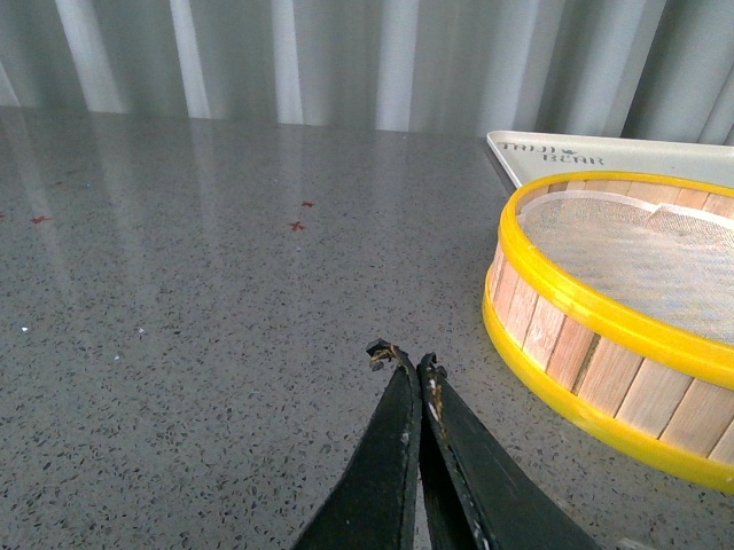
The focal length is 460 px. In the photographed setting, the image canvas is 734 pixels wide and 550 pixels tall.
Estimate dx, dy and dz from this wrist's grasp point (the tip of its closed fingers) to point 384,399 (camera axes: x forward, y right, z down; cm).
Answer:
(-1.8, -0.6, 0.0)

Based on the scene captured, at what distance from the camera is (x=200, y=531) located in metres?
0.17

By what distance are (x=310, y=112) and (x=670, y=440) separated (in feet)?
2.00

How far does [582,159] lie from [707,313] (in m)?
0.41

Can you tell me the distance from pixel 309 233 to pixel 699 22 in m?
0.60

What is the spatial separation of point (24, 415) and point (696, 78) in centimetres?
81.0

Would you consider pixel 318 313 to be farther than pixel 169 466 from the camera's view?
Yes

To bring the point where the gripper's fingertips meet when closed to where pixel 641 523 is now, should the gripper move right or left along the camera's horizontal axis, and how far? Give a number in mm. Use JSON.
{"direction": "right", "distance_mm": 103}

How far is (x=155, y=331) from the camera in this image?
0.879 feet

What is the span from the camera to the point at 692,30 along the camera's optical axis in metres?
0.60

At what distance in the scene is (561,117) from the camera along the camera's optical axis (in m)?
0.69

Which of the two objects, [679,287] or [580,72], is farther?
[580,72]

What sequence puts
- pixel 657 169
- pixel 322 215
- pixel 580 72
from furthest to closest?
1. pixel 580 72
2. pixel 657 169
3. pixel 322 215

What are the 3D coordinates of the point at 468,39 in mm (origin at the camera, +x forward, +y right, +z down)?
(630, 141, -336)

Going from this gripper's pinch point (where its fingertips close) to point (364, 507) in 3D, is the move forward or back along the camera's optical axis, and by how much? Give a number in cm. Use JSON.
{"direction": "back", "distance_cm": 4.1}

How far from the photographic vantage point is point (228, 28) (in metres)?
0.63

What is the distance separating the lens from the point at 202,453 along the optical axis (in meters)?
0.20

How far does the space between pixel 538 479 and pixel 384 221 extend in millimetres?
261

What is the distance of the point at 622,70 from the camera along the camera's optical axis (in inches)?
24.24

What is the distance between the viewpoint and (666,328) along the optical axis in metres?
0.18

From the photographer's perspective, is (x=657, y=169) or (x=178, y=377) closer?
(x=178, y=377)

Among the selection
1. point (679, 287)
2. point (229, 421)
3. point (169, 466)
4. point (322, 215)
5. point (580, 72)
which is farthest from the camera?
point (580, 72)

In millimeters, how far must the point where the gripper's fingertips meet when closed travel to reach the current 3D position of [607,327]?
134

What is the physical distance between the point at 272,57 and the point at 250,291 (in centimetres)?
47.0

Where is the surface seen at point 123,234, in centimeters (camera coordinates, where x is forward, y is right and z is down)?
(36.8, -19.7, -3.8)

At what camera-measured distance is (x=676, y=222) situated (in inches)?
13.62

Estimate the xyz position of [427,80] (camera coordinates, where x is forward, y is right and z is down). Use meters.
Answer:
(0.650, 0.086, -0.287)
